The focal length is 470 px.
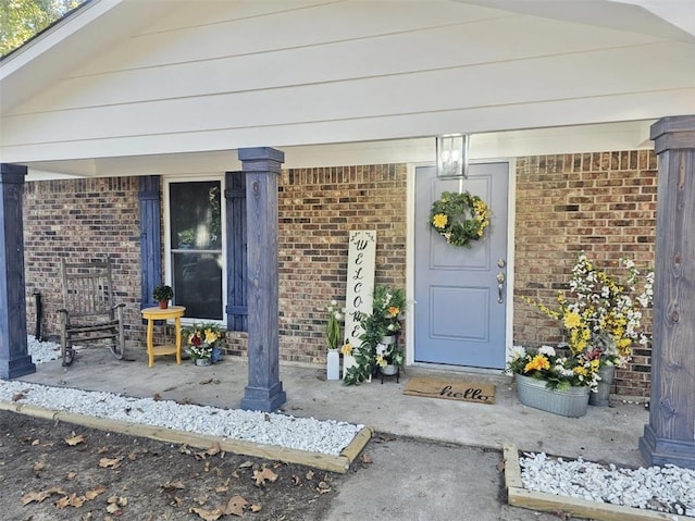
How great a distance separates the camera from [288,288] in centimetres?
495

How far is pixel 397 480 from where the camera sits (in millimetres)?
2742

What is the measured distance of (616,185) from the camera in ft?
12.7

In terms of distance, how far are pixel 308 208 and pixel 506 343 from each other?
234 centimetres

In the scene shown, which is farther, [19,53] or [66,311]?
[66,311]

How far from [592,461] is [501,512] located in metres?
0.82

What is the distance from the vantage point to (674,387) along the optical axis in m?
2.67

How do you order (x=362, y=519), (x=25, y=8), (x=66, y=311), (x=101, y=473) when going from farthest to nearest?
(x=25, y=8) → (x=66, y=311) → (x=101, y=473) → (x=362, y=519)

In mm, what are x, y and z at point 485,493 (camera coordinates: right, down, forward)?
(765, 1288, 2595)

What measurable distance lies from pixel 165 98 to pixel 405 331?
2.94m

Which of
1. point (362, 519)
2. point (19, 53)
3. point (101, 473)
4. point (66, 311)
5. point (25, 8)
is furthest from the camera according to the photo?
point (25, 8)

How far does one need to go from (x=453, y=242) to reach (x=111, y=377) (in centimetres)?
355

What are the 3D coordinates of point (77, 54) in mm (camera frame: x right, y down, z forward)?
(-2143, -1634, 3727)

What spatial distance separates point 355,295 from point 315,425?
1551 millimetres

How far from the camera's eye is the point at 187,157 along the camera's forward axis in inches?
200

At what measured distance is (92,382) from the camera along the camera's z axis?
175 inches

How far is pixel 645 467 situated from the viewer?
2762 mm

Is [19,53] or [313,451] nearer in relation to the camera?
[313,451]

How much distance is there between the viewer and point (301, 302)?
16.1 ft

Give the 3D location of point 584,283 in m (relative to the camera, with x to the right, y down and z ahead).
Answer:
(2.00, 0.19, 3.95)

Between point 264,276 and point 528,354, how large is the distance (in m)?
2.25

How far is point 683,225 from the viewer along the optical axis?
8.50ft
